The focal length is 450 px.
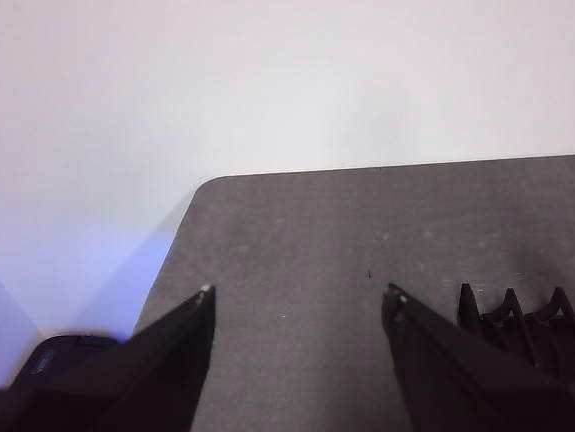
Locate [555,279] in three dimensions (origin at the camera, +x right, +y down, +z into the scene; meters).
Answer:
(0.375, 0.089, 0.629)

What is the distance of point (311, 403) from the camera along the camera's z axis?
54.8 cm

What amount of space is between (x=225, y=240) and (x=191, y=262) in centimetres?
7.0

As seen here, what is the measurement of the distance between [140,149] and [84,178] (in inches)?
6.26

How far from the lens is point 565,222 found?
2.321ft

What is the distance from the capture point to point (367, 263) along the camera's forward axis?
2.311ft

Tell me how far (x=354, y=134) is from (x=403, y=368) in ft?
2.572

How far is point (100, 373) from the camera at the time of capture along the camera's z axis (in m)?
0.085

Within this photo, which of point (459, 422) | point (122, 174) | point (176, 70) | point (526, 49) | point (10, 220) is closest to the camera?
point (459, 422)

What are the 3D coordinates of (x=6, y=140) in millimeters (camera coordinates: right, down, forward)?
(-572, -154, 945)

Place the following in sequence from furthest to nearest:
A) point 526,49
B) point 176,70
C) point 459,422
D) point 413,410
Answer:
point 176,70
point 526,49
point 413,410
point 459,422

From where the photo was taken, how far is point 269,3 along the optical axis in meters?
0.728

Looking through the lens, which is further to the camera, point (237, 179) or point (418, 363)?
point (237, 179)

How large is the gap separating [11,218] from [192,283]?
2.039 ft

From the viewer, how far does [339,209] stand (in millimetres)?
817

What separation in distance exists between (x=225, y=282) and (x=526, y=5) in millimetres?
636

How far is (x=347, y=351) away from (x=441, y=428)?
0.516 m

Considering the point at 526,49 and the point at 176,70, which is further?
the point at 176,70

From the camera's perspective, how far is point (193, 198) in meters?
0.916

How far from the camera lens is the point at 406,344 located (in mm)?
113

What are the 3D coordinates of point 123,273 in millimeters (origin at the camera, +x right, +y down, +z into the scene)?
(-422, 148, 1189)

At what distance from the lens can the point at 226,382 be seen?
1.925 ft

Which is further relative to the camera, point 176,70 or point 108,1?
point 176,70
